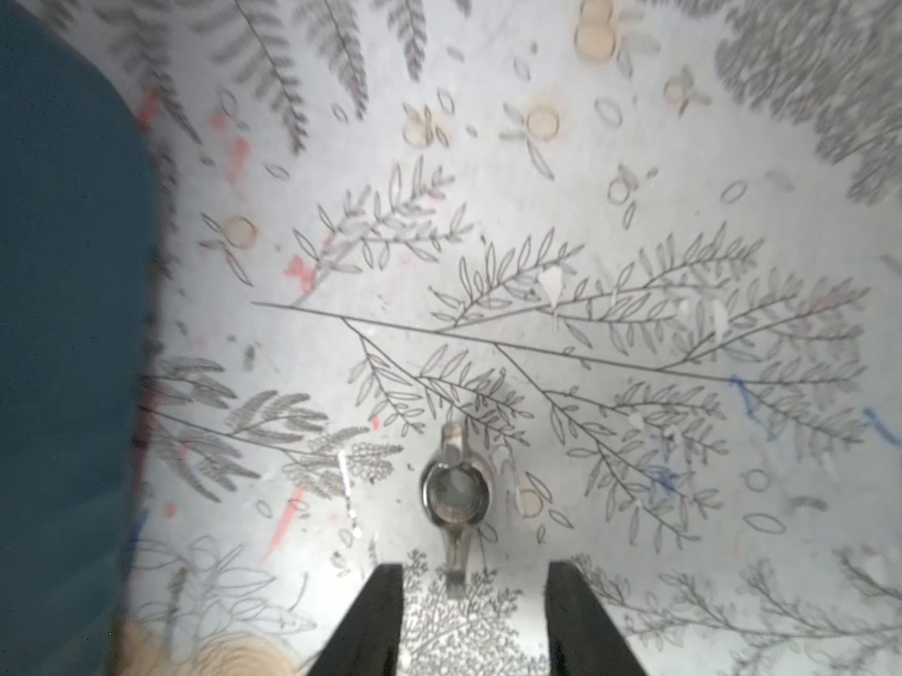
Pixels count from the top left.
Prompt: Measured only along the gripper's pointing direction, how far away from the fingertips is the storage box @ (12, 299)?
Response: Roughly 0.5 cm

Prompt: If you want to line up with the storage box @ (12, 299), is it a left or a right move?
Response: Left

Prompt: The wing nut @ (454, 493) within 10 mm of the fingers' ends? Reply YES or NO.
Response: NO

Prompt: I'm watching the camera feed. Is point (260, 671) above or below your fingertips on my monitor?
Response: Below

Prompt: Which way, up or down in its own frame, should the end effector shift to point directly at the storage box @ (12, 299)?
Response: Up

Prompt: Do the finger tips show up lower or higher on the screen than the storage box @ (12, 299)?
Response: Lower

